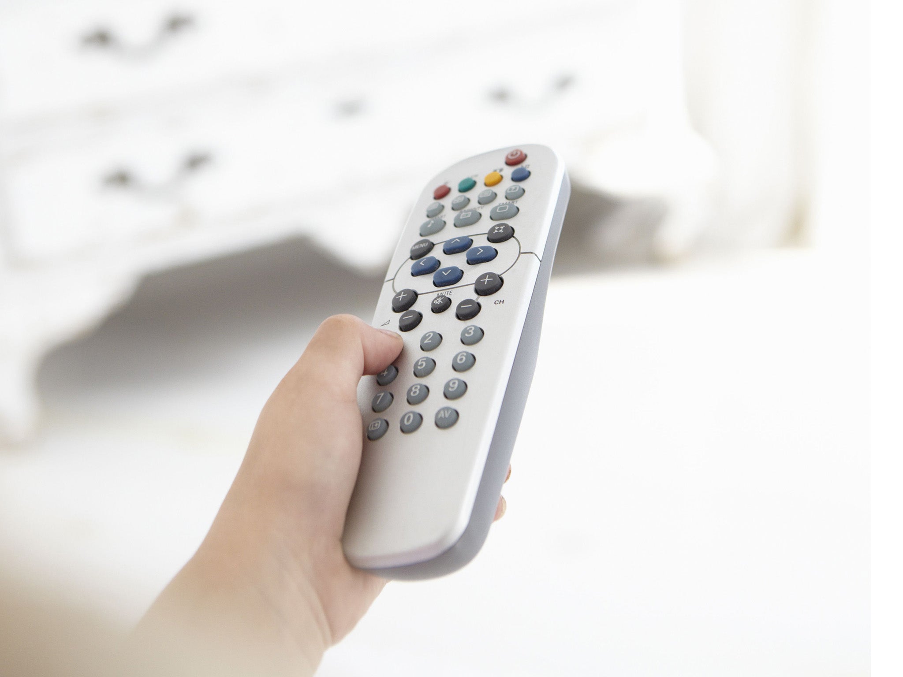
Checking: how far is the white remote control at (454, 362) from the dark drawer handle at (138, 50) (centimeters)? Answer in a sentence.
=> My estimate is 55.2 cm.
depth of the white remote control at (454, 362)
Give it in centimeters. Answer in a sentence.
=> That's 49.0 cm.
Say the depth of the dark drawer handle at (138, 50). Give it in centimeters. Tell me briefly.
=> 93.0 cm from the camera.
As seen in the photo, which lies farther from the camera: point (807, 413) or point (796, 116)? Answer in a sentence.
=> The farther one is point (796, 116).
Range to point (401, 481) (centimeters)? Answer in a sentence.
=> Its depth is about 46.1 cm.
